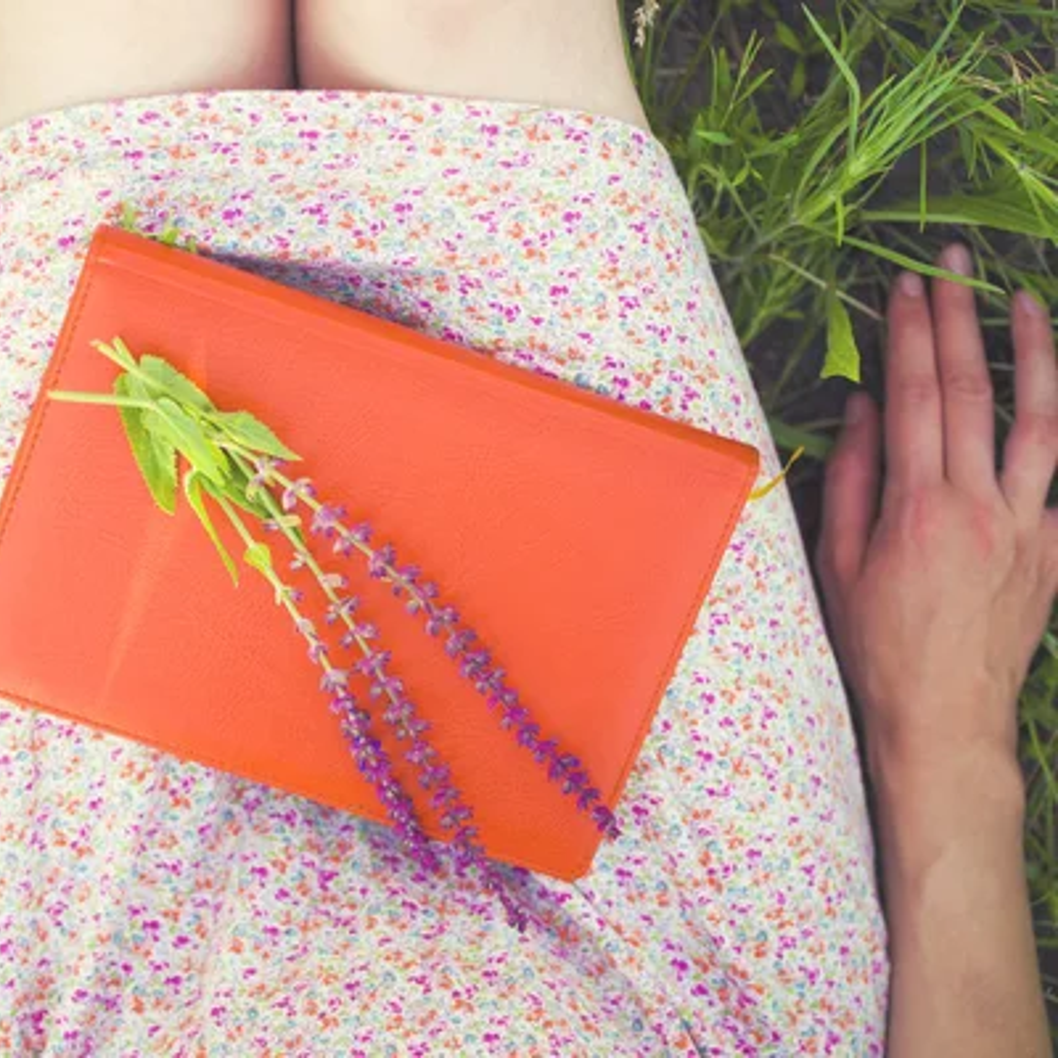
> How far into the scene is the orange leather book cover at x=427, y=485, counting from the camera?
654 mm
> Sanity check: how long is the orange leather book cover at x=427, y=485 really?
210 mm
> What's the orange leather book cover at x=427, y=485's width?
142 mm
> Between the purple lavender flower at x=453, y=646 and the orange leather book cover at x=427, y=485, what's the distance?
49 mm
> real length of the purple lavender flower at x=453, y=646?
147 mm
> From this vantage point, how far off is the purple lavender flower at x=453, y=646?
646 mm
